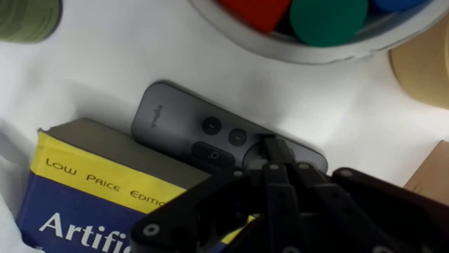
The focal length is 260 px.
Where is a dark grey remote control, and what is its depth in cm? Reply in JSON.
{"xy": [184, 127], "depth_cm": 17.7}
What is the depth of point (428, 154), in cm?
19.3
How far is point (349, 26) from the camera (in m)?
0.105
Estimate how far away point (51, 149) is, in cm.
13.9
